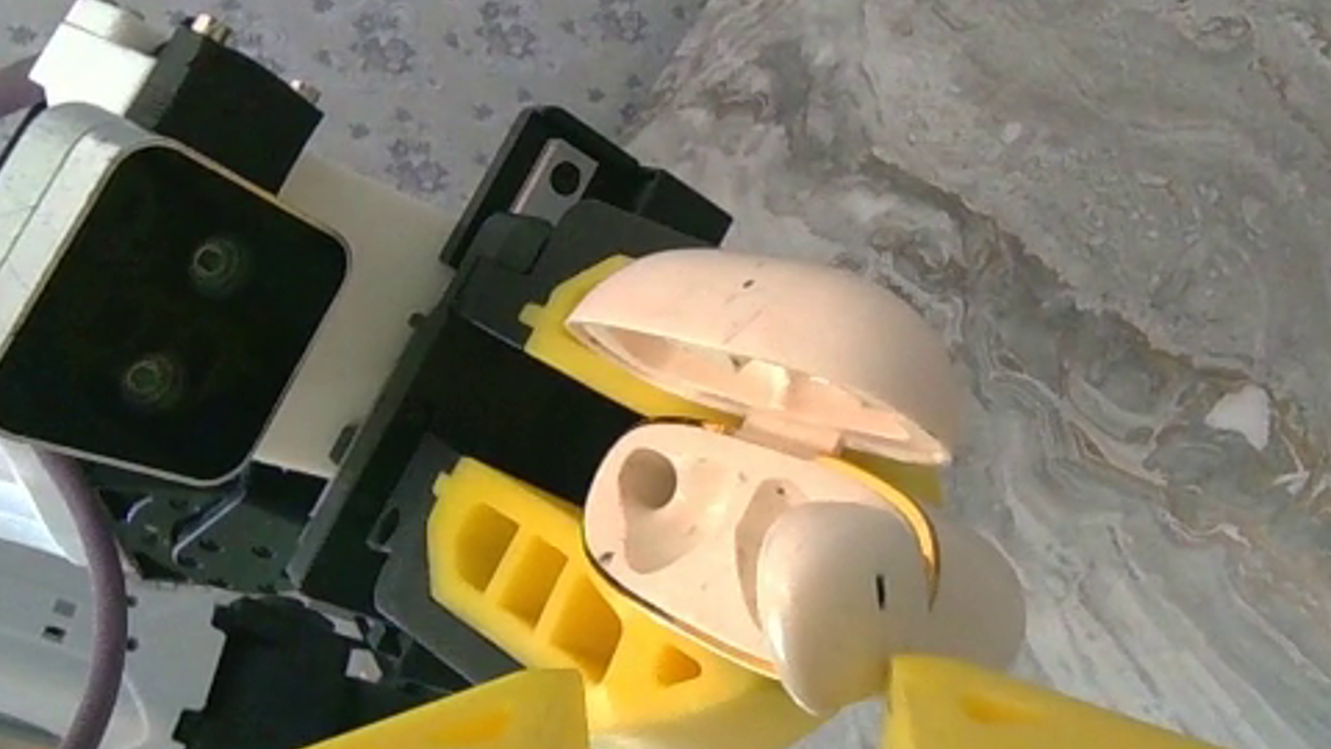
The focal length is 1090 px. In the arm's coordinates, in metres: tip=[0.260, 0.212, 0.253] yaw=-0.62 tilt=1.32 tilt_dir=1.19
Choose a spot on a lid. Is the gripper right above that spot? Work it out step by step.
Lid: at (769, 342)
Where the gripper would land: (769, 727)
Error right in the picture: about 0.012 m
Error up in the picture: about 0.030 m
Picture right, in the arm's axes = (cos(yaw), sin(yaw)) = (cos(-0.62), sin(-0.62)) = (0.814, -0.581)
Picture up, in the arm's axes = (-sin(yaw), cos(yaw)) = (0.581, 0.814)
Move = error right * picture right + error up * picture up = 0.012 * (0.814, -0.581) + 0.030 * (0.581, 0.814) = (0.027, 0.017) m
Target = tip + move = (0.260, 0.212) + (0.027, 0.017) = (0.287, 0.229) m
Length of the move = sqrt(0.027^2 + 0.017^2) = 0.032 m
Lined up (within 0.02 m)? 0.032 >= 0.02, so no
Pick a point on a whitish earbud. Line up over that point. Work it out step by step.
Whitish earbud: at (844, 606)
Where the gripper would land: (769, 727)
Error right in the picture: about 0.009 m
Error up in the picture: about 0.008 m
Picture right, in the arm's axes = (cos(yaw), sin(yaw)) = (cos(-0.62), sin(-0.62)) = (0.814, -0.581)
Picture up, in the arm's axes = (-sin(yaw), cos(yaw)) = (0.581, 0.814)
Move = error right * picture right + error up * picture up = 0.009 * (0.814, -0.581) + 0.008 * (0.581, 0.814) = (0.012, 0.001) m
Target = tip + move = (0.260, 0.212) + (0.012, 0.001) = (0.272, 0.213) m
Length of the move = sqrt(0.012^2 + 0.001^2) = 0.012 m
Lined up already (within 0.02 m)? 0.012 < 0.02, so yes
